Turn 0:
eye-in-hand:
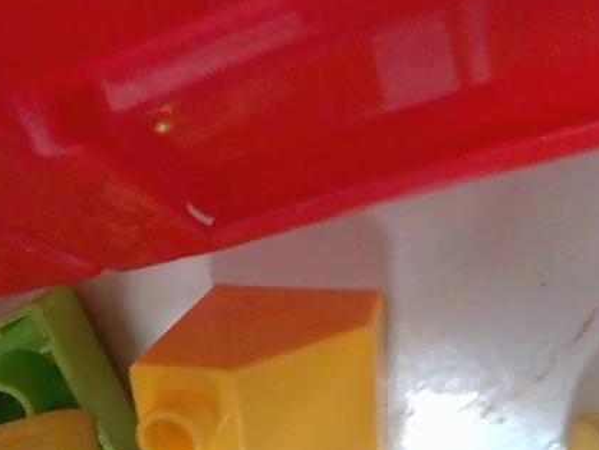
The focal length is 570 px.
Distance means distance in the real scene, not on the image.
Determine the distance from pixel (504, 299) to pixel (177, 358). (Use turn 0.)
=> 52 mm
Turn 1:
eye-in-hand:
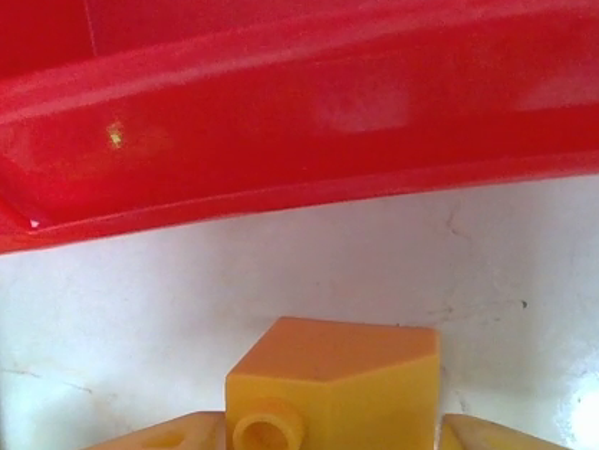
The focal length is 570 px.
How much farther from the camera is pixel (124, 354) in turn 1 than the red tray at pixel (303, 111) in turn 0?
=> 74 mm
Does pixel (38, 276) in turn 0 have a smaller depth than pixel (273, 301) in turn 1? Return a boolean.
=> true
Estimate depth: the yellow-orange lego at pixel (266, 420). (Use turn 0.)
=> 78 mm
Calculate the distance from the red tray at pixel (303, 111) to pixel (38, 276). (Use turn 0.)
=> 40 mm
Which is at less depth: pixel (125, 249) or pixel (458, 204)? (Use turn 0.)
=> pixel (125, 249)
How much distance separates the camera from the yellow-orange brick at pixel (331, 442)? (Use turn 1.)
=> 83 mm
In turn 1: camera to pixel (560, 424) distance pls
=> 101 mm
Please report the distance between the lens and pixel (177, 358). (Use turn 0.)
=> 78 mm
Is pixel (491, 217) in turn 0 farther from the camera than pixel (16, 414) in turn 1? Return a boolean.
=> false
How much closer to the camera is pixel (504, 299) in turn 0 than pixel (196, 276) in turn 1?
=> 24 mm
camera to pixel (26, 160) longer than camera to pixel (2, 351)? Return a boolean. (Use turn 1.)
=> false
